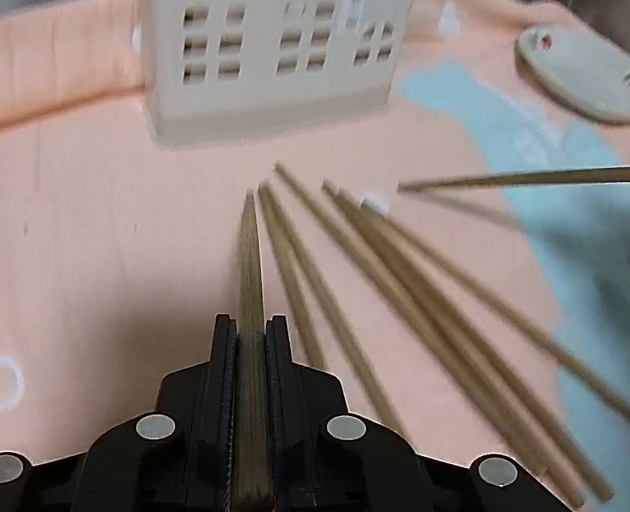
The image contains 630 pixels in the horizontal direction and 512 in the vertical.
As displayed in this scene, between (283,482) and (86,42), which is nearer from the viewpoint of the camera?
(283,482)

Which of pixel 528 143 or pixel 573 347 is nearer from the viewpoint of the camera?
pixel 573 347

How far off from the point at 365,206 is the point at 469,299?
0.282 ft

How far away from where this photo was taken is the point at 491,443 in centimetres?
20.9

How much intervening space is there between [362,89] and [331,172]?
0.082m

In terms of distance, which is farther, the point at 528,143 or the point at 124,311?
the point at 528,143

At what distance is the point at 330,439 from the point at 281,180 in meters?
0.242

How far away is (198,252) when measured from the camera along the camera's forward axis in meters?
0.258

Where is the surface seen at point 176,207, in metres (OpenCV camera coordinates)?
(-0.080, -0.028, 0.277)

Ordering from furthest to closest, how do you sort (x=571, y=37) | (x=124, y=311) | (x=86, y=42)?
(x=571, y=37), (x=86, y=42), (x=124, y=311)

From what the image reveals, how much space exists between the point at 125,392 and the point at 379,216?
17.8 centimetres

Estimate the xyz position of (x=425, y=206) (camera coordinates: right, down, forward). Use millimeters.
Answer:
(72, -31, 312)

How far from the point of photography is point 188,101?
0.295m

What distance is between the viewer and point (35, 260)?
0.766 ft

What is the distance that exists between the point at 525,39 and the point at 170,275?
47.4 centimetres

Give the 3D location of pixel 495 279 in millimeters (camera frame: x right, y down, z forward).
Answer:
(107, 15, 279)

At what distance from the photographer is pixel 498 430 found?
8.38 inches

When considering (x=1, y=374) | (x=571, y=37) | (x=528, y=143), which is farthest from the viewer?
(x=571, y=37)

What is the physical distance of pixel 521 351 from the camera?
0.247 m

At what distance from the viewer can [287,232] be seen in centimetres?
27.7

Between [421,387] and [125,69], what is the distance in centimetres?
29.6

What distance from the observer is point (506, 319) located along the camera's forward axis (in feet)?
0.852

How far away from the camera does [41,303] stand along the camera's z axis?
0.218m
